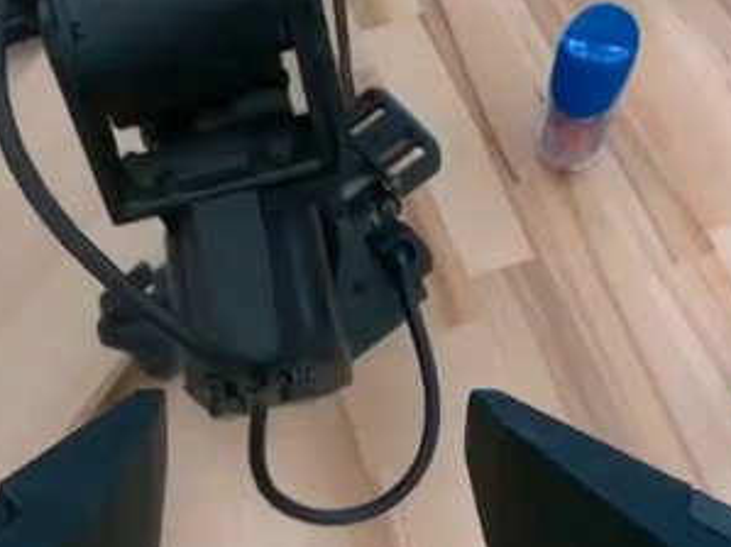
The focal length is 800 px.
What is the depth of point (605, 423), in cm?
42.7
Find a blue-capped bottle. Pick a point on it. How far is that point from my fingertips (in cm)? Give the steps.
Where the fingertips would meet: at (328, 418), depth ≈ 10.9 cm
Blue-capped bottle: at (602, 37), depth ≈ 42.3 cm
Forward = object depth - fingertip depth = 42.3 - 10.9 = 31.4 cm
Right of the fingertips ≈ 17.7 cm
Down from the fingertips ≈ -15.0 cm
Straight-line distance = √(forward² + right² + down²) = √(31.4² + 17.7² + (-15.0)²) = 39.0 cm
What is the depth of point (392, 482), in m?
0.43
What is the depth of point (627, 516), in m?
0.07
